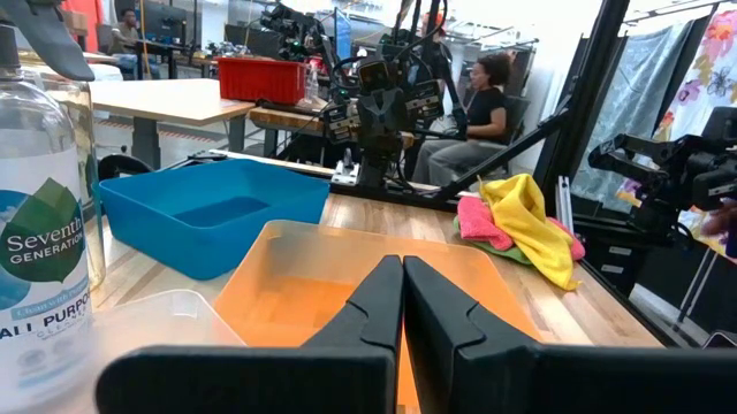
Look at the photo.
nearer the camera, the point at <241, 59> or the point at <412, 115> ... the point at <412, 115>
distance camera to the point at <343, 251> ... 17.3 inches
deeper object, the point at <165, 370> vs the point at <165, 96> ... the point at <165, 96>
